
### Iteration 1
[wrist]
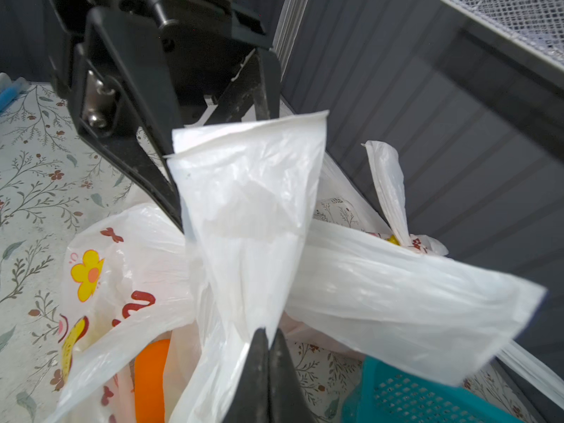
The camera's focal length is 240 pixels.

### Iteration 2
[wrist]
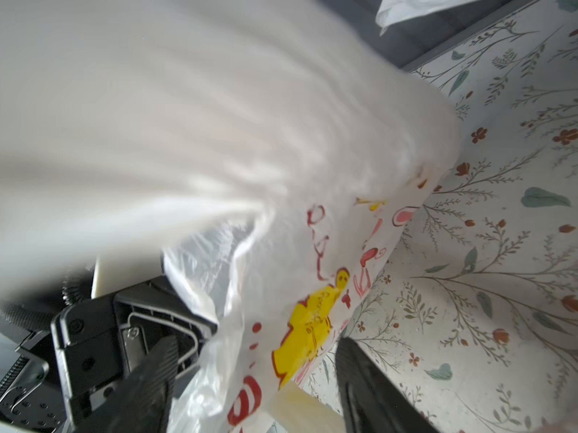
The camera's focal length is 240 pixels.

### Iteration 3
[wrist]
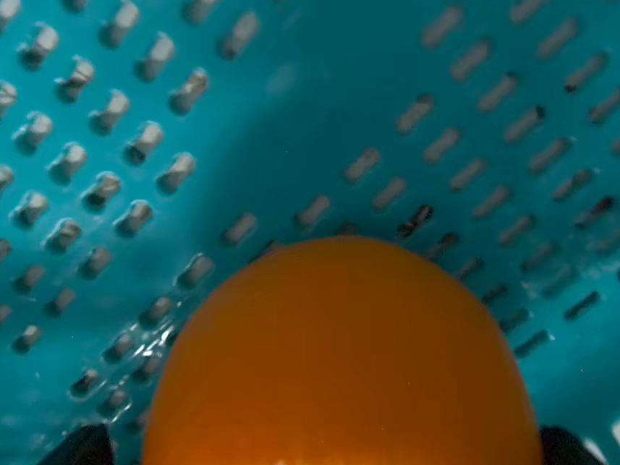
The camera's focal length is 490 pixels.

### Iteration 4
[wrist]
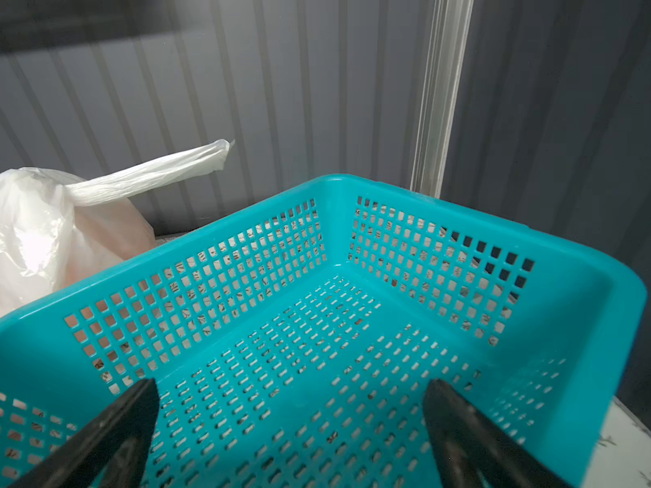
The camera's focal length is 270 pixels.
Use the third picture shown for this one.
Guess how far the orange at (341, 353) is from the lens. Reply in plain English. In camera coordinates, the orange at (341, 353) has a depth of 7.9 centimetres.
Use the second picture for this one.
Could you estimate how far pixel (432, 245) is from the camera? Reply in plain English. Pixel (432, 245) lies at roughly 31.1 centimetres from the camera.
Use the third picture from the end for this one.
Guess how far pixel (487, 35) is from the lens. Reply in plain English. Measured from the camera, pixel (487, 35) is 33.7 centimetres away.
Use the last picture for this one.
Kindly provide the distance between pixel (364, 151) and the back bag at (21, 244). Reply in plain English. Pixel (364, 151) and the back bag at (21, 244) are 44.0 centimetres apart.
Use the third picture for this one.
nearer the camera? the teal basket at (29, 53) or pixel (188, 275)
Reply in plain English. Between pixel (188, 275) and the teal basket at (29, 53), the nearer to the camera turns out to be the teal basket at (29, 53).
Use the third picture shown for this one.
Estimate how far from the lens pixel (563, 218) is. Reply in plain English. Along the camera's viewing axis, pixel (563, 218) is 10.9 centimetres out.
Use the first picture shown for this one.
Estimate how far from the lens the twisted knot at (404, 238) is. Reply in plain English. The camera is separated from the twisted knot at (404, 238) by 31.6 centimetres.
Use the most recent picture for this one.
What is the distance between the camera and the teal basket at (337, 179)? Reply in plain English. The estimated depth of the teal basket at (337, 179) from the camera is 30.8 centimetres.
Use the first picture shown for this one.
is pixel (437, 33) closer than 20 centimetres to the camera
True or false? False.
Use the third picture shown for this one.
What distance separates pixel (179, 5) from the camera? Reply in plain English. Pixel (179, 5) sits 9.1 centimetres from the camera.
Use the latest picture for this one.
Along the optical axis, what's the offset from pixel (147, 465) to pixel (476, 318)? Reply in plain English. Pixel (476, 318) sits deeper in the scene than pixel (147, 465), by 7.0 centimetres.
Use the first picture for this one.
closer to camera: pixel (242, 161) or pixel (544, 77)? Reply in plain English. In the depth comparison of pixel (242, 161) and pixel (544, 77), the closer one is pixel (242, 161).
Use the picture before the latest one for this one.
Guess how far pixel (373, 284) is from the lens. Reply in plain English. Looking through the camera, pixel (373, 284) is about 8.6 centimetres away.
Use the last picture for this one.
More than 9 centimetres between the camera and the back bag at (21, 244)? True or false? True.
